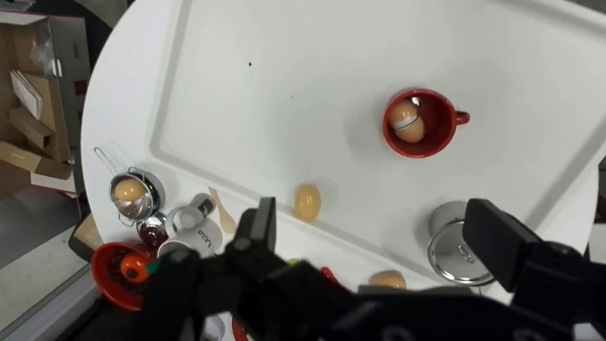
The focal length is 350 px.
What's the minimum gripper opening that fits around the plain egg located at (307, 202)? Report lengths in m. 0.046 m.
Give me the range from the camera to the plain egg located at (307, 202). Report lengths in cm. 57.0 cm.
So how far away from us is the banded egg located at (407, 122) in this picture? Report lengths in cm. 48.6 cm.
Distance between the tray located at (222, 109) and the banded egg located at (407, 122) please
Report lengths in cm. 30.5 cm.
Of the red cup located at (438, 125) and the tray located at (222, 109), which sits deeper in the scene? The tray.
